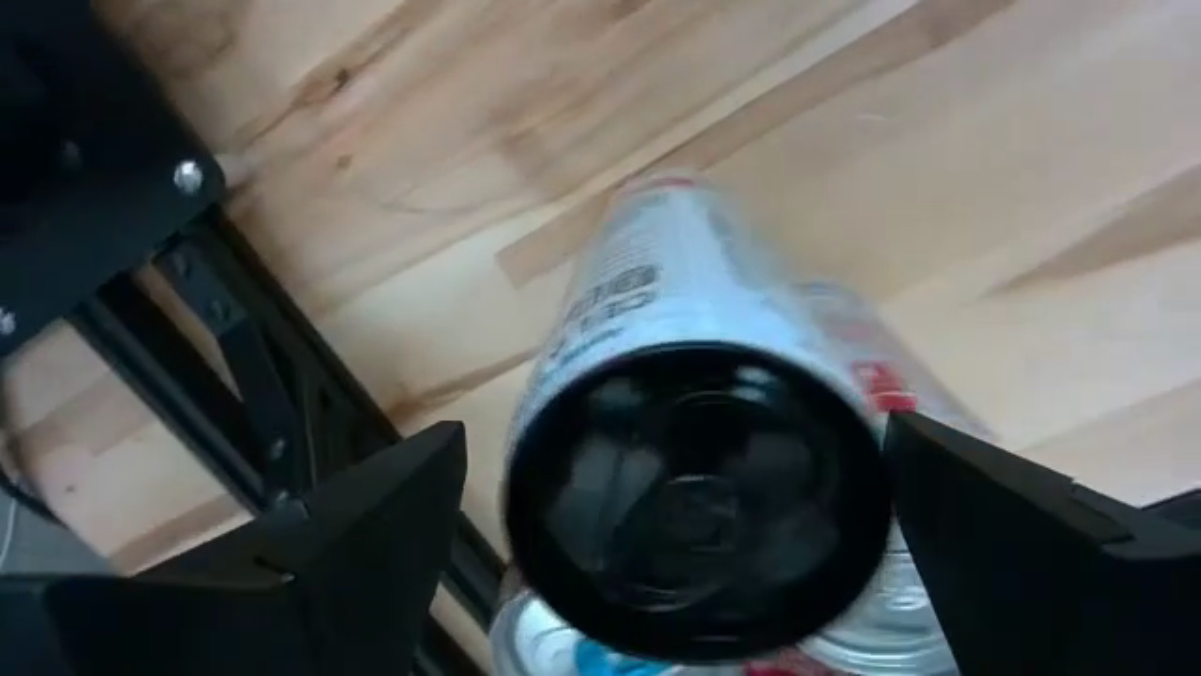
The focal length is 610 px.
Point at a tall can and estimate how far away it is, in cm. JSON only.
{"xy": [699, 513], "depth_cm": 8.7}
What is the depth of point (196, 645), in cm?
4.7
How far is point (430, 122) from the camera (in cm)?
21.5
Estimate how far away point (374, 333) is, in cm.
24.9
